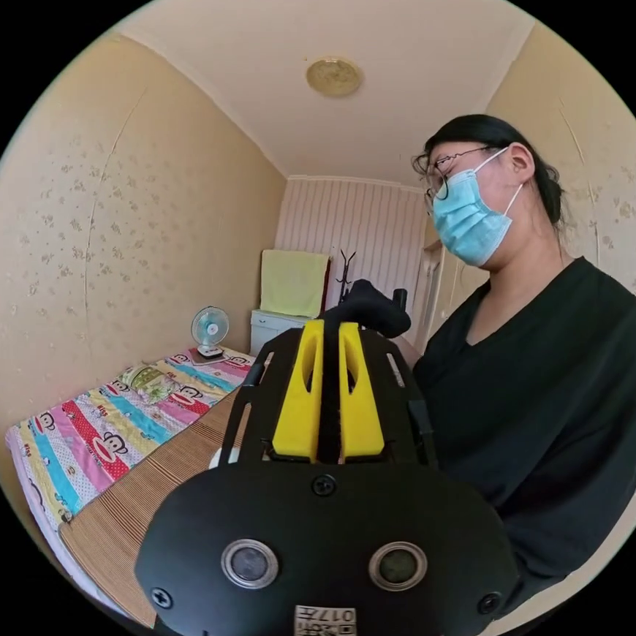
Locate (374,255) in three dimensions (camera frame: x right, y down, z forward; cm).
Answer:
(76.2, -85.7, 265.7)

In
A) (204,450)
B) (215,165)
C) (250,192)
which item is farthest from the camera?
(250,192)

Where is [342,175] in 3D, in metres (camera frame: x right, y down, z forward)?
(0.319, -2.066, 2.567)

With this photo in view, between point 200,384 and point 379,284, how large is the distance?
2.33m

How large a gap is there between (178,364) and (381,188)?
10.520 feet

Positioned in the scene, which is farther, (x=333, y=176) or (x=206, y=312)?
(x=333, y=176)

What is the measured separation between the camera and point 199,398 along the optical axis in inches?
45.68

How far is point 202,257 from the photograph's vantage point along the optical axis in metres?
1.77

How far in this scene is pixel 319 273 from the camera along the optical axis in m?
2.62

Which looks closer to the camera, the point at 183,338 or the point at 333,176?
the point at 183,338

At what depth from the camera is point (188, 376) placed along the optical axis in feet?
4.47

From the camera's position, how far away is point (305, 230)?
2865 mm

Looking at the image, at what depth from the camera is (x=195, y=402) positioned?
1.11 metres

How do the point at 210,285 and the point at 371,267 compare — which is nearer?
the point at 210,285

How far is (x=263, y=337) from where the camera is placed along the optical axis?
8.939ft

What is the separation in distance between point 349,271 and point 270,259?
108.8 cm

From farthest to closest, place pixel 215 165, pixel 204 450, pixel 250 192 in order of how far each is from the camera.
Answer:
pixel 250 192
pixel 215 165
pixel 204 450

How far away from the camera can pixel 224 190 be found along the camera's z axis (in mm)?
1783

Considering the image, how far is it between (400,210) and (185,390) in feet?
10.30

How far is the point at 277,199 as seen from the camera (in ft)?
9.10

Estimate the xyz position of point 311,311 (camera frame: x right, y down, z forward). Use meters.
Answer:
(-0.082, -0.092, 2.697)

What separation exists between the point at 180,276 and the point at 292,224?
1.87m

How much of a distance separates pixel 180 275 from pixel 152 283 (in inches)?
11.49
